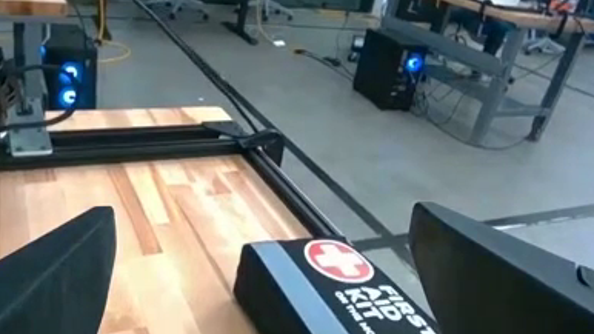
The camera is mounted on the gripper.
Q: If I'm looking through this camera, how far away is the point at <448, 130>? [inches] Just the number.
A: 144.3
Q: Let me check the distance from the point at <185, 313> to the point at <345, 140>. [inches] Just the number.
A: 108.1
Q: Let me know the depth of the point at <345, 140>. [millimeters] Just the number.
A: 3168
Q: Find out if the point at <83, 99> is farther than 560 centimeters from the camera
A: Nope.
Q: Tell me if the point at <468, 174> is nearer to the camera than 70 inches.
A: Nope.
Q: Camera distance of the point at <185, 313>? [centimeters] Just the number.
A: 46.8
